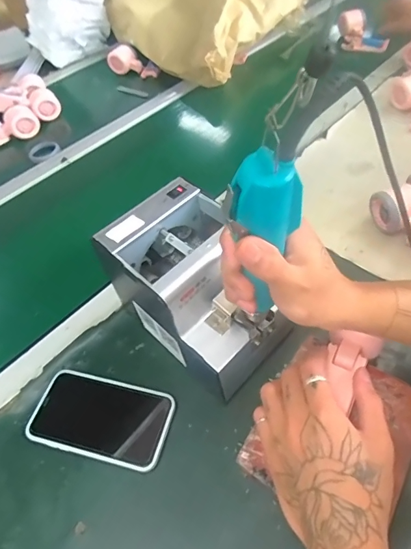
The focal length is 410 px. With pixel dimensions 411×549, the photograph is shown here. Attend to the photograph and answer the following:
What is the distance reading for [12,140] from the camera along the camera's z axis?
0.85 m

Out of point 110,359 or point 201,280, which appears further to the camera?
point 110,359

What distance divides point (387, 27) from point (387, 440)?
0.93 m

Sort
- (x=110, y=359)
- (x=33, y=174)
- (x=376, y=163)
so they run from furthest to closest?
1. (x=33, y=174)
2. (x=376, y=163)
3. (x=110, y=359)

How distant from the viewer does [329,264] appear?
31.7 centimetres

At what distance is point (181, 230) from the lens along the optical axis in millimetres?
489

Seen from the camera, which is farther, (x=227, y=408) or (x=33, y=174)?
(x=33, y=174)

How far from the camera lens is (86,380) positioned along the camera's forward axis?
49.5cm

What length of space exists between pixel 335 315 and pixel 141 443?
24.4 cm

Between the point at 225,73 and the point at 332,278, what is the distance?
0.72m

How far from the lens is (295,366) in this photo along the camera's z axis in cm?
37.7

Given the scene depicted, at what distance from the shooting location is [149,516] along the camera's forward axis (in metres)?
0.42

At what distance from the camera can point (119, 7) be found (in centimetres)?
101.0

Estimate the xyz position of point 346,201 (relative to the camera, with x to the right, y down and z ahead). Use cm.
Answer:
(22.0, -11.4, 61.3)

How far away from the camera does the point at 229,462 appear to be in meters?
0.43

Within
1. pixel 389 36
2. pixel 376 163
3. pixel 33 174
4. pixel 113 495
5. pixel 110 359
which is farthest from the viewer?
pixel 389 36

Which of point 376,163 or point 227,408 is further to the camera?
point 376,163

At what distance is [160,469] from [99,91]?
1.06 metres

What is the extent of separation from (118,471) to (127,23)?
3.327 feet

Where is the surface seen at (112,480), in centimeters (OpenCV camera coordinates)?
(-8.8, 19.6, 43.9)

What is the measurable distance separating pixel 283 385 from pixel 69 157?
2.041 ft

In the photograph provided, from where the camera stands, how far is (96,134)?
80.3cm

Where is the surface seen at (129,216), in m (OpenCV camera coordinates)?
(-0.081, -0.064, 0.441)
